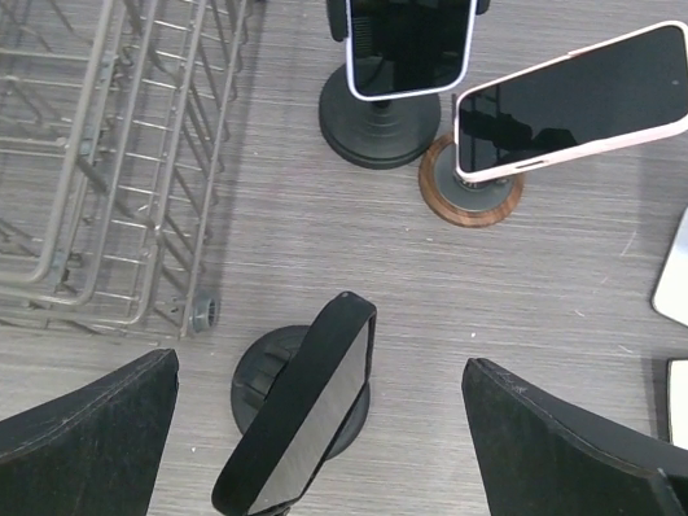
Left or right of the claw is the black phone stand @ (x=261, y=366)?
left
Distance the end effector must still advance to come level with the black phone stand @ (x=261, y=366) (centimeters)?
14.3
